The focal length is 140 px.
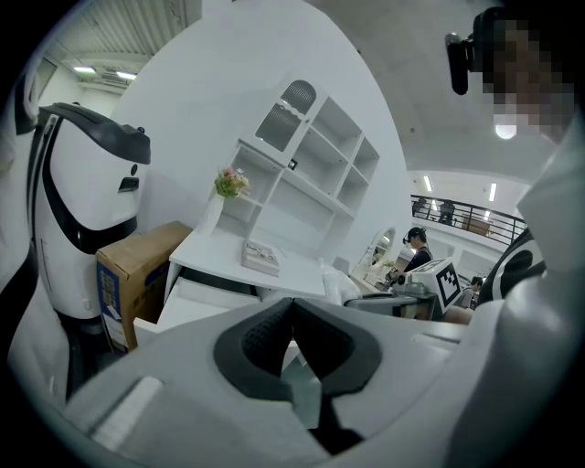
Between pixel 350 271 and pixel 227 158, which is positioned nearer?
pixel 227 158

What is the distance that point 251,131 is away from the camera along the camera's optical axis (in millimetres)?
635

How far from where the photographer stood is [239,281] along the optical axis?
1.483 ft

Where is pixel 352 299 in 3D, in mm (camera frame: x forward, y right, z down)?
(185, 90, 101)

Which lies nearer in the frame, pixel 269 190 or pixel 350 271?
pixel 269 190

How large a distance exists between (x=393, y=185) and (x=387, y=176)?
227 millimetres

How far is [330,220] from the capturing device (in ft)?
4.399

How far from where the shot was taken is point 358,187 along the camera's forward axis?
1168mm

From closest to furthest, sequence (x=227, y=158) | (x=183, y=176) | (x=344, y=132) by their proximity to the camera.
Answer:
(x=227, y=158) → (x=183, y=176) → (x=344, y=132)

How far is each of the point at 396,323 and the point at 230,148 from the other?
1.127m

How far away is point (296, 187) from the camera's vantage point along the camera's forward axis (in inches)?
43.44

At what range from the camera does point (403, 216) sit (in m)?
2.032

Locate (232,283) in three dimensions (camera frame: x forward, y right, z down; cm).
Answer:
(71.0, -33.6, 29.0)

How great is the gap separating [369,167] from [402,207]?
1420mm

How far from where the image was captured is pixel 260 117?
627mm

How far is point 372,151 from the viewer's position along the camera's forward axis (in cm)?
106.5

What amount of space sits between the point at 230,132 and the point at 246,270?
0.945m

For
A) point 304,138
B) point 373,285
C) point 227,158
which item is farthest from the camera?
point 373,285

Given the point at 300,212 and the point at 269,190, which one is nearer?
the point at 269,190

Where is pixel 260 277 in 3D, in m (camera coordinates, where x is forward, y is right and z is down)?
(0.531, -0.127, 0.182)

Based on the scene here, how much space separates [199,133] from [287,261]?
3.555ft

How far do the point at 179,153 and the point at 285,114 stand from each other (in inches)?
29.56

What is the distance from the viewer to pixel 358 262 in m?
1.762
